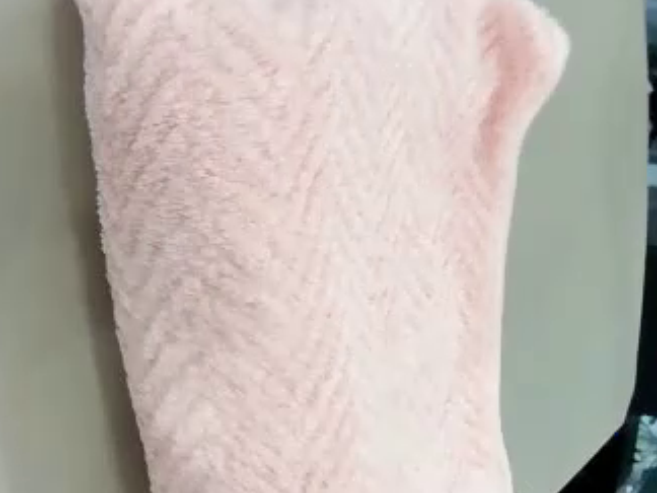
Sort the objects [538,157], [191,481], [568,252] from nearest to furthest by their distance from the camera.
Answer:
[191,481] → [538,157] → [568,252]

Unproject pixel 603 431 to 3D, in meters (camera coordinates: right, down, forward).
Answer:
(0.276, 0.178, 0.684)

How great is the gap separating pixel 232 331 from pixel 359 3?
106 mm

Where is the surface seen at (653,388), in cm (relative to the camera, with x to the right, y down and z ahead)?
(78.8, 32.4, 163.3)

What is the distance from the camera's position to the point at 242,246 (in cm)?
19.6

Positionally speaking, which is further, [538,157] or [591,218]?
[591,218]

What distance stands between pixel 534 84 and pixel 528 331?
0.853 feet

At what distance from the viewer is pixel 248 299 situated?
7.86 inches

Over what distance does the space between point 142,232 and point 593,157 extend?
478mm

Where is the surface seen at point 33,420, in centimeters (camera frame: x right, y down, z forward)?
(-9.1, 5.3, 21.0)

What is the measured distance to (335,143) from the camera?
0.218 m

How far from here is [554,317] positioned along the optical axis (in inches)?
21.17

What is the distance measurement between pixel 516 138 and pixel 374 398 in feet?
0.410

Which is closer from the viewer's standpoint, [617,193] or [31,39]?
[31,39]

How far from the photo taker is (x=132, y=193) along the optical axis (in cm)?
19.2

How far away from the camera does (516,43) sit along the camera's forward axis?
270 millimetres

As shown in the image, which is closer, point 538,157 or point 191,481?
point 191,481

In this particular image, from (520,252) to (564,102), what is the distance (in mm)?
130

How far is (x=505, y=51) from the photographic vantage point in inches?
10.68

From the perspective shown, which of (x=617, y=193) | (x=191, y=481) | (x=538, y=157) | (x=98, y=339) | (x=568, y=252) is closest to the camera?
(x=191, y=481)

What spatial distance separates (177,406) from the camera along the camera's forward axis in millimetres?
204

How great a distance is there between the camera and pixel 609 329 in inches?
26.01

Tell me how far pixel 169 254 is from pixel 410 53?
0.350ft
